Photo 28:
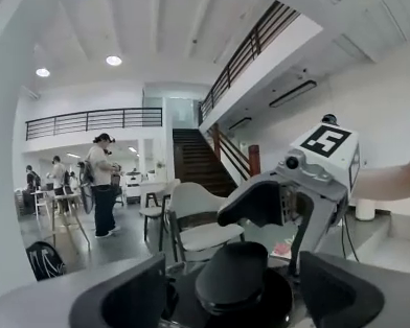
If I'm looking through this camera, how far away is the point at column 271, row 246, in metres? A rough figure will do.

1.5

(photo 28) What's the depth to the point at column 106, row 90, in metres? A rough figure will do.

5.6

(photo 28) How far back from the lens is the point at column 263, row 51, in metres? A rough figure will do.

2.2

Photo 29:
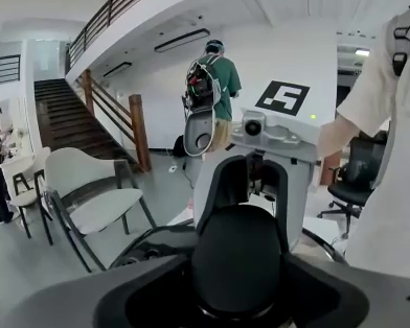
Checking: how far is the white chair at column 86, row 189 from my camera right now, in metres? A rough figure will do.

2.1

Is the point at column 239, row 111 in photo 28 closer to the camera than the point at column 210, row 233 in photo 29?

no

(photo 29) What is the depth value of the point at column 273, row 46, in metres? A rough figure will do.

2.2

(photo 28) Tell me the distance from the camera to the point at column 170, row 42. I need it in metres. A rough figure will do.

5.1

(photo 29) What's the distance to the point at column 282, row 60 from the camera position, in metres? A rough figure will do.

2.2

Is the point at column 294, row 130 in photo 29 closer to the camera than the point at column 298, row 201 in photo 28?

yes

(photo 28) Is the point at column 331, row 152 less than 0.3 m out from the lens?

yes

